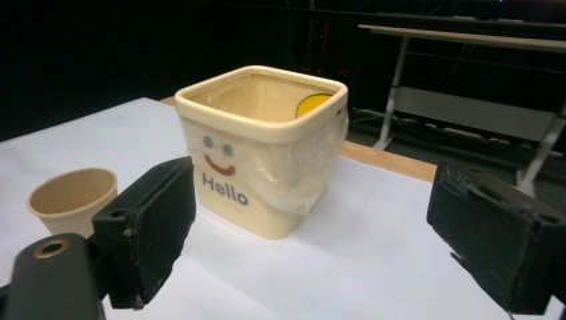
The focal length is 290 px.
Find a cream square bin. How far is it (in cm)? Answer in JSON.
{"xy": [263, 147], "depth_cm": 26.5}
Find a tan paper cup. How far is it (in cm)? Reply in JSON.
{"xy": [70, 198], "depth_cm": 29.6}
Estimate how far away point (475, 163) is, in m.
1.768
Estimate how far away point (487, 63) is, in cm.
173.5
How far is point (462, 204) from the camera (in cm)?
7.3
